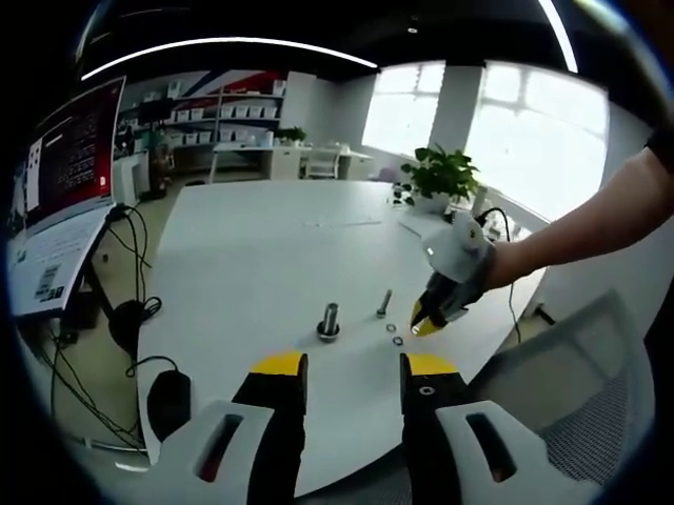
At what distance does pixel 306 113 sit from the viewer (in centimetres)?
451.8

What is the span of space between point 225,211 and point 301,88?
5.218m

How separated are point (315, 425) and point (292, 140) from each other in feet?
11.156

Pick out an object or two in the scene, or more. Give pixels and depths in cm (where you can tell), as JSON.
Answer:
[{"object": "potted plant", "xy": [440, 172], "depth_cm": 98.3}, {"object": "red-lit monitor", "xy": [65, 158]}]

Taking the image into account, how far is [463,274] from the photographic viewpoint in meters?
0.241

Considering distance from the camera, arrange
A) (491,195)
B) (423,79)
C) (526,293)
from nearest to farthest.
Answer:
1. (526,293)
2. (491,195)
3. (423,79)

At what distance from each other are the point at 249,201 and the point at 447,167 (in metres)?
0.932

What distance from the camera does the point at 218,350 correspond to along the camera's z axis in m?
0.275

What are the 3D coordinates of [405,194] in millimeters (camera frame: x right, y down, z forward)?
(282, -299, 1034)

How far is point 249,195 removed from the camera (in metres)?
0.850

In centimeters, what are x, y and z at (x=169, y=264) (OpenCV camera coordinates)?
(-42.2, 2.2, 40.0)

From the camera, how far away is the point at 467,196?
104.3 cm

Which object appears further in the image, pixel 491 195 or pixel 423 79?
pixel 423 79

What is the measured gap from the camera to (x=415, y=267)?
22.78 inches

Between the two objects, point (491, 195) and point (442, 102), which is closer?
point (491, 195)

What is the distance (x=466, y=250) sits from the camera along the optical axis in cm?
22.6

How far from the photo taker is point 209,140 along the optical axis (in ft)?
12.024

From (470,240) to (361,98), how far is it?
205.60 inches
